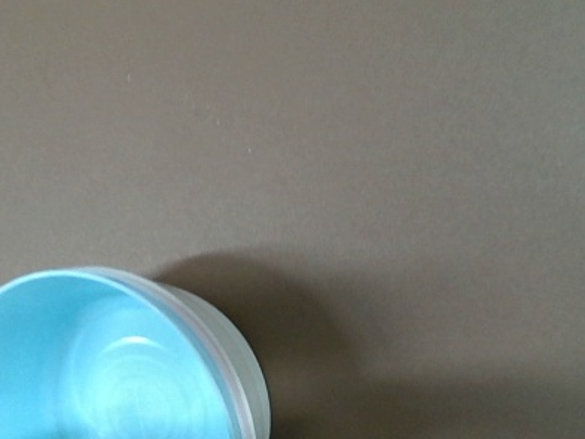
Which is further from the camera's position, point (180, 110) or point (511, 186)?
point (180, 110)

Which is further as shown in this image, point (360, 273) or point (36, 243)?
point (36, 243)

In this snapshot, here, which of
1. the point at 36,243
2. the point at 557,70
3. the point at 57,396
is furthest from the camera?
the point at 36,243

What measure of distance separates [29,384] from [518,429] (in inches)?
6.76

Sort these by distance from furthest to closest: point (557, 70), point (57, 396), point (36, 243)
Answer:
point (36, 243) → point (57, 396) → point (557, 70)

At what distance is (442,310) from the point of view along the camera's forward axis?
7.82 inches

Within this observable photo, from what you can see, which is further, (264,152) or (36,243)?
(36,243)

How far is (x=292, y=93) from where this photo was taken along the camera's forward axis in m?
0.215

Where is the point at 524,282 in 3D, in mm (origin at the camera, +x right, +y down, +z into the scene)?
(75, 21, 192)

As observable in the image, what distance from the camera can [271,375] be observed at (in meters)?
0.214

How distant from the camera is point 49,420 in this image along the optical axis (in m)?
0.208

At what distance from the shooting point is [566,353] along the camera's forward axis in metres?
0.187

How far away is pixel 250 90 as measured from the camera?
0.220 m

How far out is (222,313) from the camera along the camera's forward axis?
22.1 centimetres

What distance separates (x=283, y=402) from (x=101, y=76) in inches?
6.01

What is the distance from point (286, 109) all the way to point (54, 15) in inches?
4.63

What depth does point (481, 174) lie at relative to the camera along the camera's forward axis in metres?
0.197

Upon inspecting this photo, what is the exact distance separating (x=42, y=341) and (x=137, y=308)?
0.121 ft

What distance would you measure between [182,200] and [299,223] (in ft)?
0.163

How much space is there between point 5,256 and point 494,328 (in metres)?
0.209

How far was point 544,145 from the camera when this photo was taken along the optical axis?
19.2 centimetres

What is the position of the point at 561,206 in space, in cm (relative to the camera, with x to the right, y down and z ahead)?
(8.5, -0.4, 19.0)

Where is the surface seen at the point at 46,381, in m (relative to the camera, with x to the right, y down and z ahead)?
(-0.093, 0.062, 0.209)
